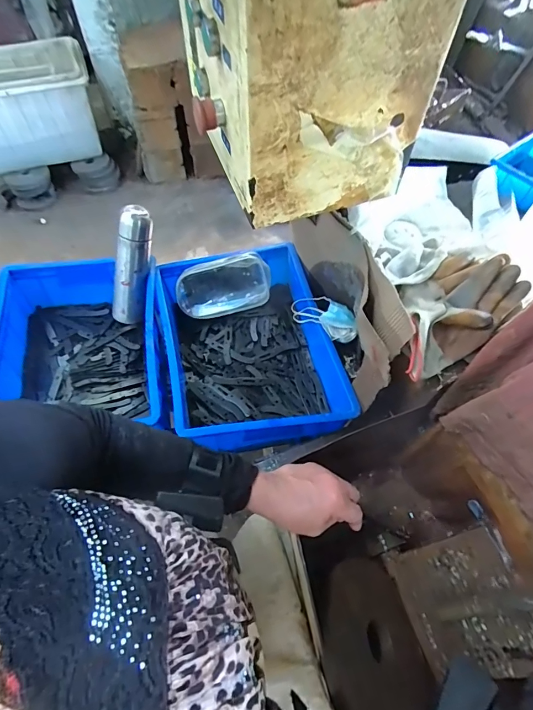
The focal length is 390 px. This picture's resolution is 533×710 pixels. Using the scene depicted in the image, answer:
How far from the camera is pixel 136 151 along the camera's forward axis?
73.26 inches

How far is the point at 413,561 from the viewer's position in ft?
1.75

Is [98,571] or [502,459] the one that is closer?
[98,571]

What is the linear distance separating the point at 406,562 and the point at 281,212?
505 mm

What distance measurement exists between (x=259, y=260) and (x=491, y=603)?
65.8 centimetres

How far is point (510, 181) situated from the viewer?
73.4cm

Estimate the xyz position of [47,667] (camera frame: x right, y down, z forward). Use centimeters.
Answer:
(-9.9, 14.2, 17.1)

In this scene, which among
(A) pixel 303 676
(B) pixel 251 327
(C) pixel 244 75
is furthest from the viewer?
(B) pixel 251 327

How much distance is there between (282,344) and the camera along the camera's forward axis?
0.82m

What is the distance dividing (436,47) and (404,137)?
0.271 ft

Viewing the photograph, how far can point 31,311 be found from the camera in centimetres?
83.5

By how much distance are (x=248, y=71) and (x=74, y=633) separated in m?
0.42

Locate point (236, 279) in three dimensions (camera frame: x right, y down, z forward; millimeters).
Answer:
(-63, -157, 811)

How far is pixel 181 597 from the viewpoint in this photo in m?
0.24

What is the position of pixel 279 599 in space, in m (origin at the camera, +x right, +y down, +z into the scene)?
(0.017, 0.336, 0.523)

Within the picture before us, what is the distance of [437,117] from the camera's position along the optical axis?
2.25m

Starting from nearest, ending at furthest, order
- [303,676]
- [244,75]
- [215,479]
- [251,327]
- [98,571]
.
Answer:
[98,571], [244,75], [215,479], [303,676], [251,327]

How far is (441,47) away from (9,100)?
1897 millimetres

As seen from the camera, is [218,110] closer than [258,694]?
No

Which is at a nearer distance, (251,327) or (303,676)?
(303,676)

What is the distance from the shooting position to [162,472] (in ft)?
1.30

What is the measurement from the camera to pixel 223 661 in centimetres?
22.6

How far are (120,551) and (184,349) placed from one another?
56.1 centimetres
